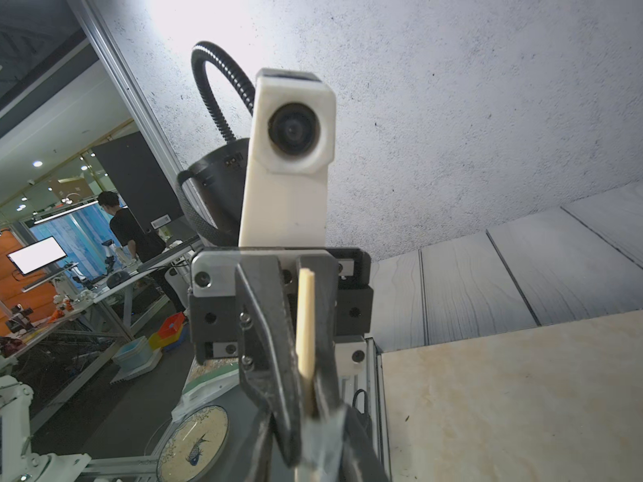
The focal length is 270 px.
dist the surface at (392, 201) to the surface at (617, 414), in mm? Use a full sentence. Taking depth into account, the surface at (392, 201) and the surface at (617, 414) are 450 millimetres apart.
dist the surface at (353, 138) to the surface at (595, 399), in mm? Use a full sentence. Taking depth into account, the surface at (353, 138) and the surface at (595, 399) are 553 millimetres apart.
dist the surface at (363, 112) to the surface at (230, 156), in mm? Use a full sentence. Taking depth into account, the surface at (363, 112) and the surface at (230, 156) are 379 millimetres apart.
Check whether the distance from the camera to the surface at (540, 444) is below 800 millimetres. Yes
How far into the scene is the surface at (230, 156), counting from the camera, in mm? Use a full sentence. The camera is separated from the surface at (230, 156) by 190 millimetres.
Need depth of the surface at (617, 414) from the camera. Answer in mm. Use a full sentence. In this image, the depth of the surface at (617, 414) is roughly 408 millimetres.
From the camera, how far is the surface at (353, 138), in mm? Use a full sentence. The surface at (353, 138) sits 524 millimetres from the camera.
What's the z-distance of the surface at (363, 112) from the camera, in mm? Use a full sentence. From the viewpoint of this photo, the surface at (363, 112) is 506 millimetres away.
